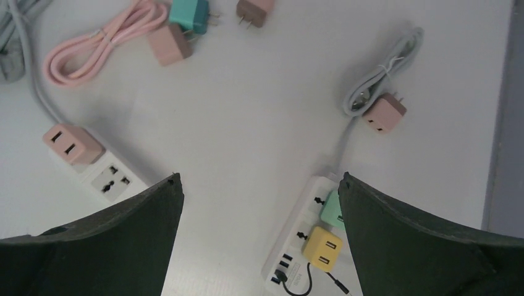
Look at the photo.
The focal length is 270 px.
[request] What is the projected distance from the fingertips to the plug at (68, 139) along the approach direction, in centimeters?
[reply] In the gripper's forward direction, the gap from the tips to the plug at (68, 139) measures 9.4 cm.
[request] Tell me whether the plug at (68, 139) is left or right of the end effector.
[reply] Compared with the jaws, the plug at (68, 139) is off to the left.
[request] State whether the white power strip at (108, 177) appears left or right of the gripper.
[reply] To reach the white power strip at (108, 177), the hand has to go left.
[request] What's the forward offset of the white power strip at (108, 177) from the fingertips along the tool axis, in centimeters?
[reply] Along the tool axis, the white power strip at (108, 177) sits beyond the tool tip by 8.8 cm.
